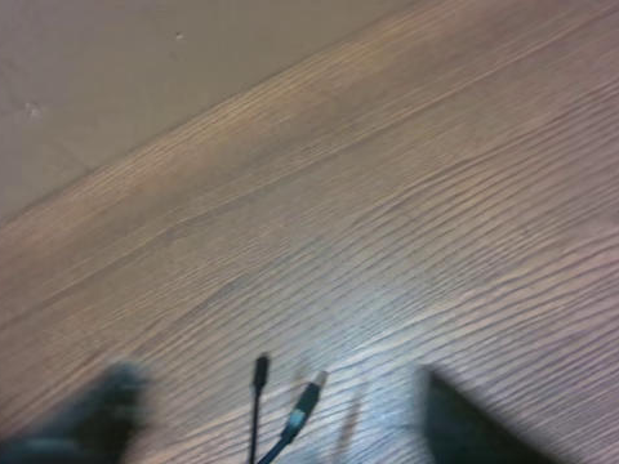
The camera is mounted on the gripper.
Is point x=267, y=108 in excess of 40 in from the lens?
No
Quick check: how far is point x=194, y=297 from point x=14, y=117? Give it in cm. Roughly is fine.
About 30 cm
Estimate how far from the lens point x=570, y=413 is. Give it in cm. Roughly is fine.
About 32 cm
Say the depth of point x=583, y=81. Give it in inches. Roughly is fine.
About 18 in
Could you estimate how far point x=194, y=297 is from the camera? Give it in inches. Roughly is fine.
About 17 in
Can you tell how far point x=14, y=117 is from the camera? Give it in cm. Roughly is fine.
About 46 cm
